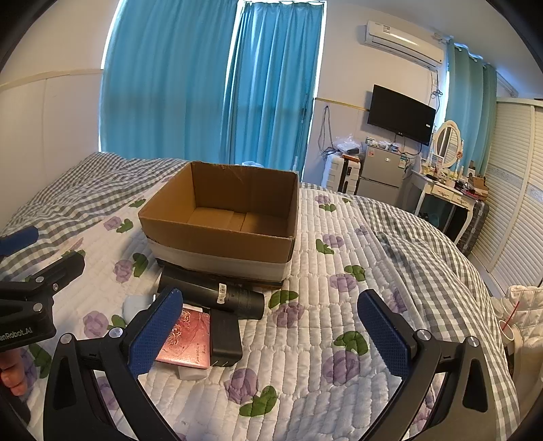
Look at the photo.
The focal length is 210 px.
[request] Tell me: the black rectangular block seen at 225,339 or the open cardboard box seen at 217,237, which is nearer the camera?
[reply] black rectangular block
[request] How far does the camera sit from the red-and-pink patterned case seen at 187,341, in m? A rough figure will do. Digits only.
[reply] 0.2
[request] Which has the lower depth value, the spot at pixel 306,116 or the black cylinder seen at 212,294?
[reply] black cylinder seen at 212,294
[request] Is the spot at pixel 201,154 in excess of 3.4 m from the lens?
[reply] nope
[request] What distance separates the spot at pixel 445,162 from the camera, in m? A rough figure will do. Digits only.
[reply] 1.5
